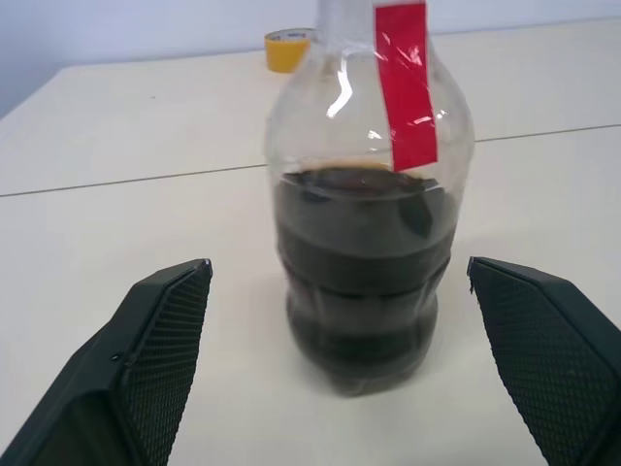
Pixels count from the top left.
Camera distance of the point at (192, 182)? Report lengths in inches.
11.5 inches
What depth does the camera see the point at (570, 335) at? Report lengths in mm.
66 millimetres
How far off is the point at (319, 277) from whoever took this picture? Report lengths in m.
0.129 metres
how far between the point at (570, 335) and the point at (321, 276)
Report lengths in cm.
7.5 centimetres
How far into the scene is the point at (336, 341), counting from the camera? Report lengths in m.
0.147 metres
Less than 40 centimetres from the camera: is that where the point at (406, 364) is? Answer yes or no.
yes
